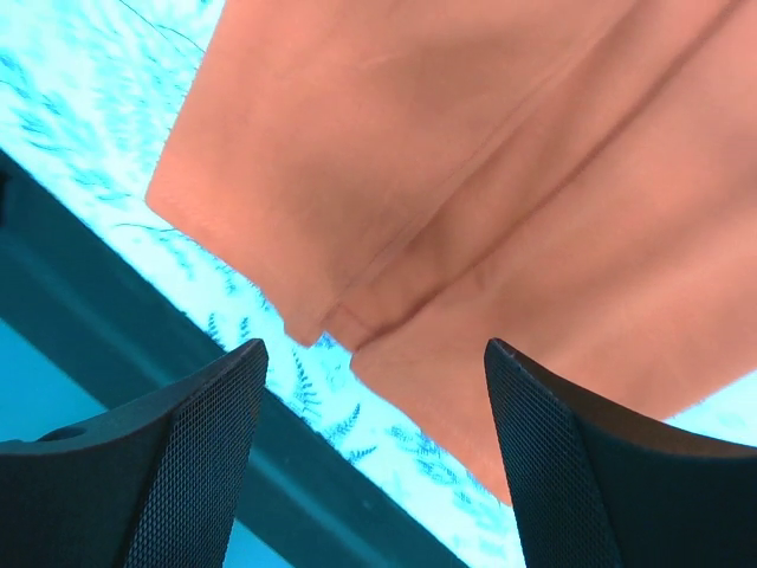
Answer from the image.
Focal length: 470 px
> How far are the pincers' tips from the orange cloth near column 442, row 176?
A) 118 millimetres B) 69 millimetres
B
